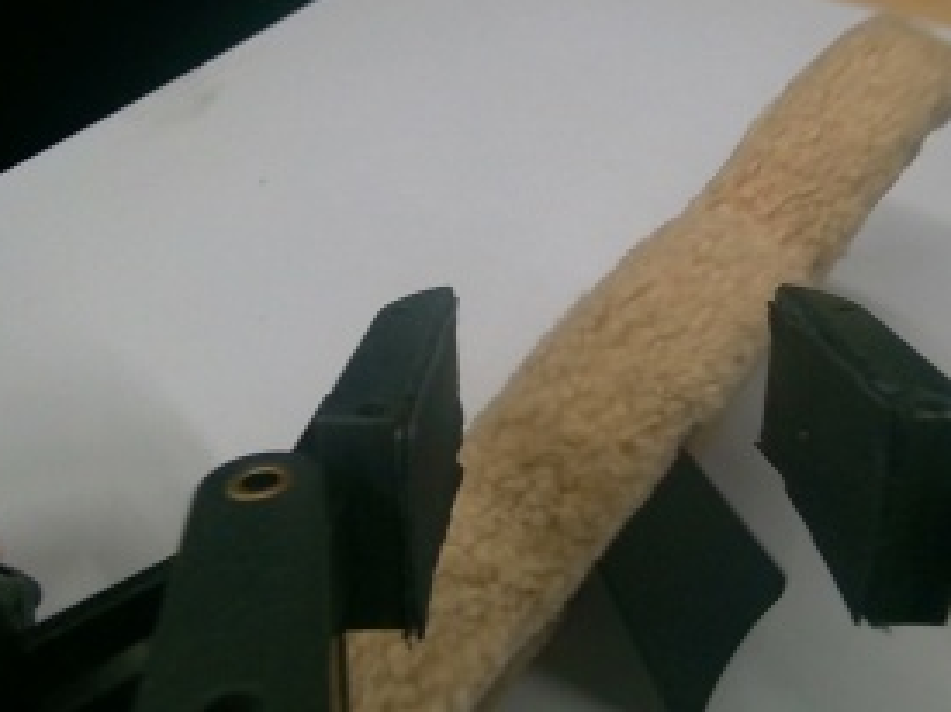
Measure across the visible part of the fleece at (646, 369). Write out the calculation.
Real span ≈ 3.1 cm
Opposite edges: (570, 309), (709, 418)
Span in the image = √((709 − 570)² + (418 − 309)²) = 177 px
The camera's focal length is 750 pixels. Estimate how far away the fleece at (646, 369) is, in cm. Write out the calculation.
Depth = focal length × real span ÷ span in the image = 750 × 3.1 ÷ 177 = 13.1 cm
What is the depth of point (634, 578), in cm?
22.2
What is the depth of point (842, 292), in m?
0.280
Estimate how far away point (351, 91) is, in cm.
42.9
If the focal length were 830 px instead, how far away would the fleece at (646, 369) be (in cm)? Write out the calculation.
Depth = focal length × real span ÷ span in the image = 830 × 3.1 ÷ 177 = 14.5 cm
